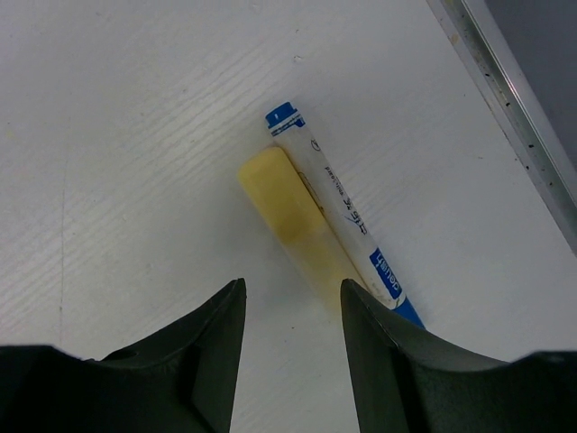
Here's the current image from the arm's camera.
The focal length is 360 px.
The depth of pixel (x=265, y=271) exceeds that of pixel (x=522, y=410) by 146 millimetres.
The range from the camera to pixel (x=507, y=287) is 201 millimetres.
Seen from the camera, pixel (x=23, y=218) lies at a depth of 163 millimetres.
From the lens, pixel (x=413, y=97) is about 169 millimetres away.
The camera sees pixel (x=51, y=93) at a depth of 152 millimetres.
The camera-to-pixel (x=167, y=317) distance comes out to 182 millimetres.
